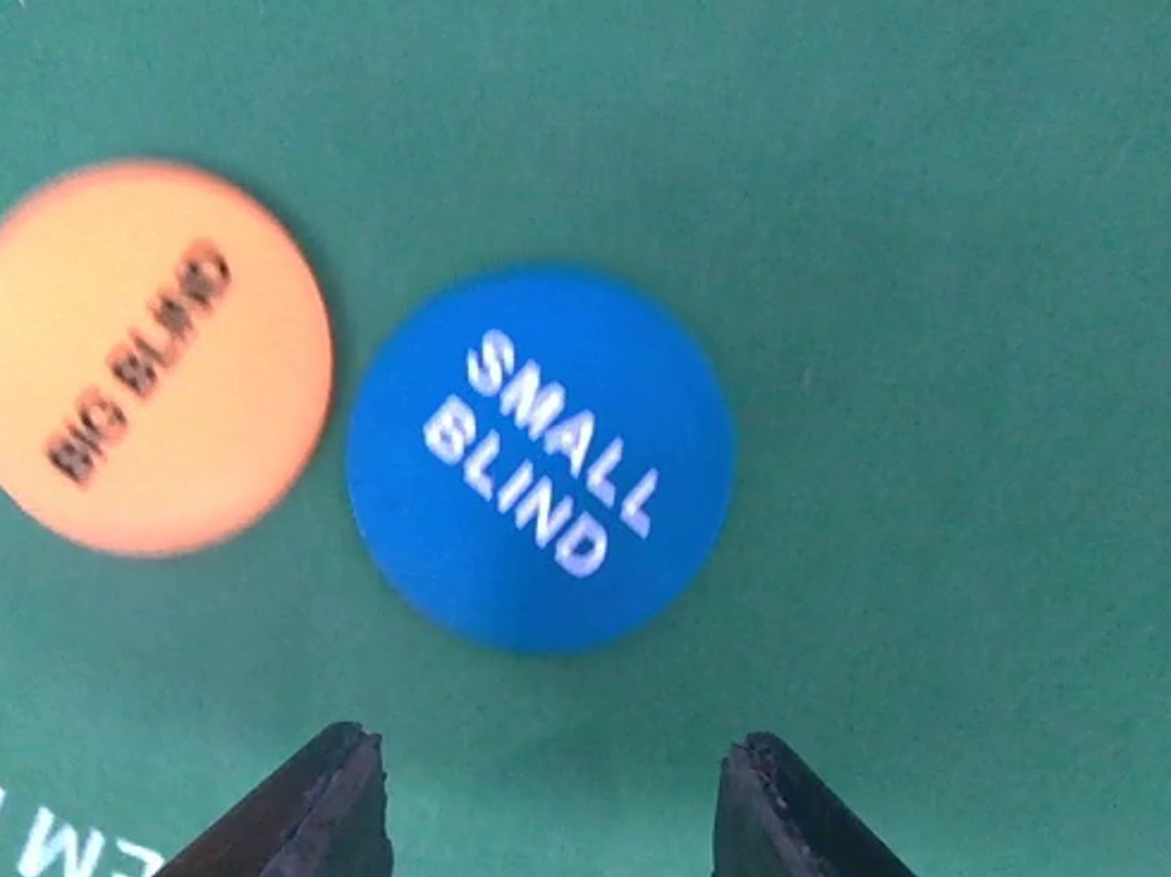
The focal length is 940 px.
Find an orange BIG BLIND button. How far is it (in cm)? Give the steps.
Position in the image: (146, 352)
Edges: (140, 161), (140, 555)
Size in pixels = 555 − 161 = 394 px
Real size ≈ 5.1 cm
Depth = focal length × real size ÷ size in pixels = 940 × 5.1 ÷ 394 = 12.2 cm
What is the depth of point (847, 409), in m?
0.121
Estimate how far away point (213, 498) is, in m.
0.120
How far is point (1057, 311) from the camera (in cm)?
11.9
